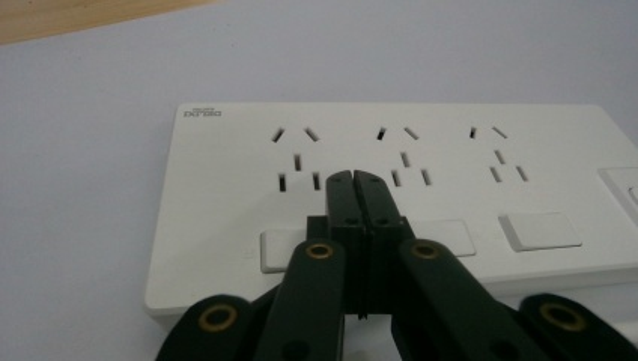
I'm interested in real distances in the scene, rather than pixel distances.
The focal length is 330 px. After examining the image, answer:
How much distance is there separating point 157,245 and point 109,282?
0.108ft

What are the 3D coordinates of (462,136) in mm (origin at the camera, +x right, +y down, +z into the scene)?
(65, -20, 145)

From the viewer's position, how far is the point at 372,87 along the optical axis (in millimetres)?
195

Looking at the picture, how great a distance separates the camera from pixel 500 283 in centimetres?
11.0

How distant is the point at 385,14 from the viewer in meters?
0.247

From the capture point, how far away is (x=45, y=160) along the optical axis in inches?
5.56

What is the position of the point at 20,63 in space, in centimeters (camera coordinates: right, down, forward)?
(-15.9, -6.2, 17.3)

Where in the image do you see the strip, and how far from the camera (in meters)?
[524,175], 0.136 meters

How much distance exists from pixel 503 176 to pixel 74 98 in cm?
20.6

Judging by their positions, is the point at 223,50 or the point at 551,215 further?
the point at 223,50

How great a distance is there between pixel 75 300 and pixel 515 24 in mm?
334

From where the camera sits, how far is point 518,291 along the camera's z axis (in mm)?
107

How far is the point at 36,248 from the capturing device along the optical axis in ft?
0.391

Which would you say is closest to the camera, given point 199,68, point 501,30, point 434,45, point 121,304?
point 121,304

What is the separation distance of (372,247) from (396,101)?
0.440ft

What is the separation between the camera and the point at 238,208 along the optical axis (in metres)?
0.112

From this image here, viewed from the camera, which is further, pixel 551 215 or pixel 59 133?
pixel 59 133

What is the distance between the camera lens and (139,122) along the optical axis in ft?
0.523
